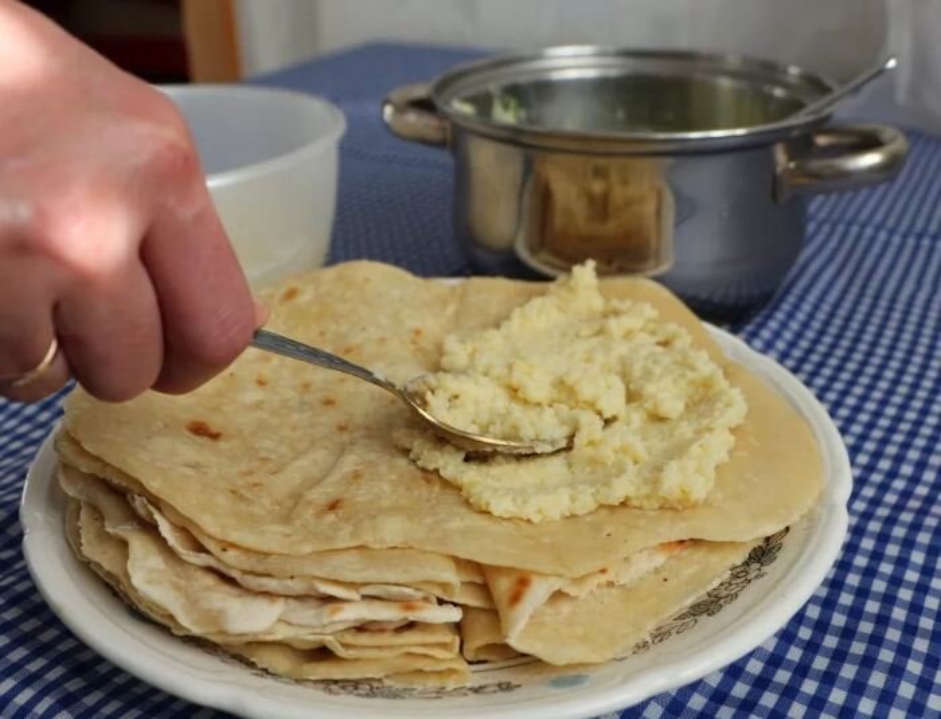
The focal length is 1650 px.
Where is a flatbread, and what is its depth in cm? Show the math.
Pixel: (350, 461)
Opposite edges: (70, 413), (817, 472)
Span in pixels = √((817 - 70)² + (472 - 413)²) = 749 px
Actual span ≈ 25.8 cm
Distance = focal length · actual span / span in pixels = 1650 · 25.8 / 749 = 56.8 cm
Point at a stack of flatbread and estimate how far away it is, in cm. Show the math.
Pixel: (374, 526)
Opposite edges: (62, 483), (793, 520)
Span in pixels = √((793 - 62)² + (520 - 483)²) = 732 px
Actual span ≈ 23.9 cm
Distance = focal length · actual span / span in pixels = 1650 · 23.9 / 732 = 53.9 cm
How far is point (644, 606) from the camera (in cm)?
52.7
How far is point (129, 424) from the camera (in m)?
0.571
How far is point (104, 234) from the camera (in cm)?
45.0
